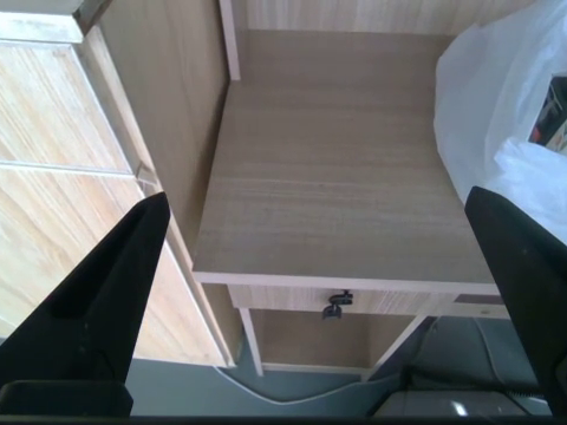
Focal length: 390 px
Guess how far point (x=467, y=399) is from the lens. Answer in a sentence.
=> Point (x=467, y=399) appears at a camera distance of 38.7 inches.
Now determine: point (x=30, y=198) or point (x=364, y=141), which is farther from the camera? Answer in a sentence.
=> Comparing point (x=364, y=141) and point (x=30, y=198), the more distant object is point (x=364, y=141).
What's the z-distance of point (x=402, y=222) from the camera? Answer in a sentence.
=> Relative to the camera, point (x=402, y=222) sits at a depth of 18.0 inches.
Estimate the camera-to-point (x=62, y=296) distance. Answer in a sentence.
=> Point (x=62, y=296) sits 3.4 inches from the camera.
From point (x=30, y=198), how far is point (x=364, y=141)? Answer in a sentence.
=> The distance separating point (x=30, y=198) and point (x=364, y=141) is roughly 15.9 inches.
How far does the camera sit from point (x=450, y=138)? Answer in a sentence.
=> In this image, the depth of point (x=450, y=138) is roughly 18.3 inches.
